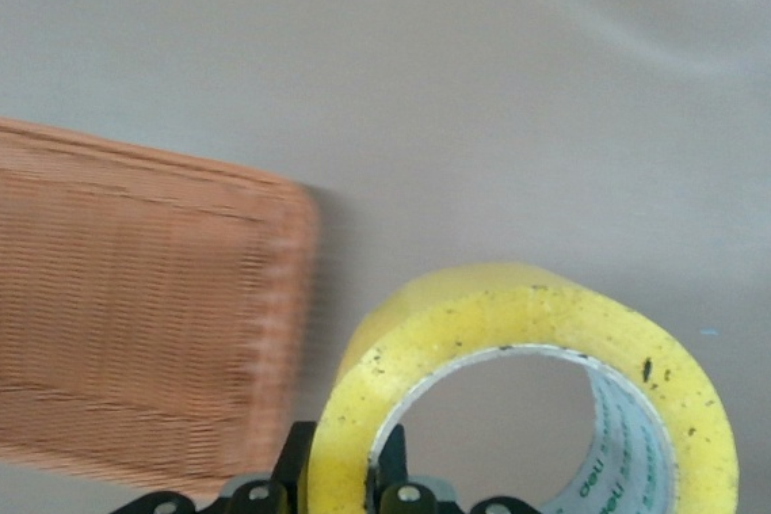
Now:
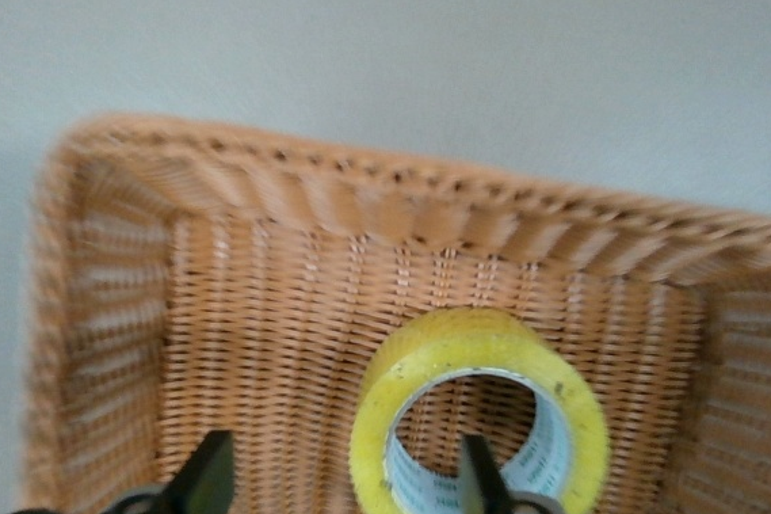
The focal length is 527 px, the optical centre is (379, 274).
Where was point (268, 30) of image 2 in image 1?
out of view
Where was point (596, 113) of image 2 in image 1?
[196, 108]
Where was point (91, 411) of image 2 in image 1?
out of view
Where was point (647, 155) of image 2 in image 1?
[229, 136]
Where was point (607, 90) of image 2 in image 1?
[202, 94]
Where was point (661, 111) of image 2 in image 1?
[237, 109]
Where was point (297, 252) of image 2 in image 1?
[5, 190]
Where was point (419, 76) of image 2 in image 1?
[83, 82]
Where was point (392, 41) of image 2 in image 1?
[66, 60]
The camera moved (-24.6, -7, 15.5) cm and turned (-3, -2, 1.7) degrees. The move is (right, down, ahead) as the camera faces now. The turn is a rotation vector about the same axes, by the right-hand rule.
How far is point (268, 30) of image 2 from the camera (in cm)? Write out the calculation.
In image 1: out of view, so can't triangulate
Depth by eye: about 25.8 cm
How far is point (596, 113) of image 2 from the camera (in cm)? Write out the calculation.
In image 1: (196, 108)
Lens distortion: small
Corrected for the turn = (196, 108) rotated by (3, 2, -1.7) degrees = (208, 85)
Parallax in x = 208 - 596 = -388 px
Pixels from centre = 208 - 379 = -171 px
Depth = (focal length * move right - pixels from centre * move ahead) / parallax = (527 * (-24.6) - (-171) * 15.5) / (-388) = (-12964.2 - (-2650.5)) / (-388) = -10313.7 / (-388) = 26.6 cm
